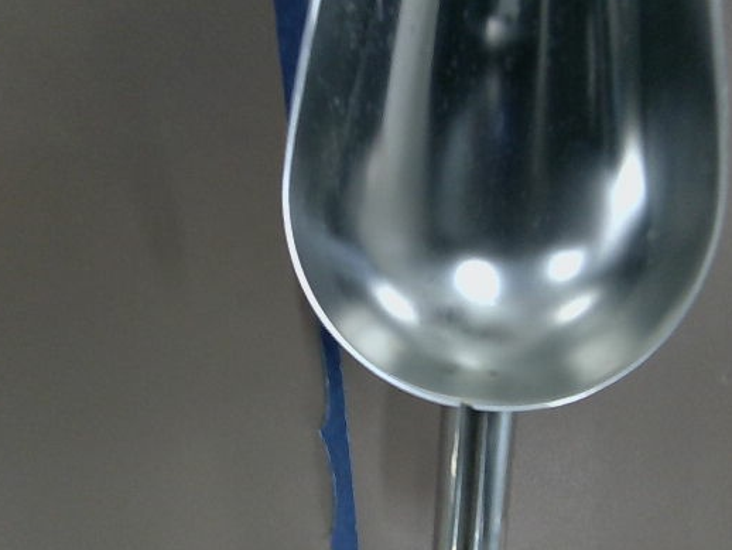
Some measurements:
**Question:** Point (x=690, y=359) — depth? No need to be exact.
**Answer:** Roughly 20 cm

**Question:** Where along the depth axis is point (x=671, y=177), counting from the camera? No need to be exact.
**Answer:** Roughly 16 cm

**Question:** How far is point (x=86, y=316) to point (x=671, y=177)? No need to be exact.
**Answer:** Roughly 18 cm

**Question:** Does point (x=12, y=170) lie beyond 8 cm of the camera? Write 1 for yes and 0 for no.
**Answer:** 1

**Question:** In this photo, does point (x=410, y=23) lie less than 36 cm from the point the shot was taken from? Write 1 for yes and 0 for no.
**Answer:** 1

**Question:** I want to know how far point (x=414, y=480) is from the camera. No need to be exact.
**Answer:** Roughly 22 cm

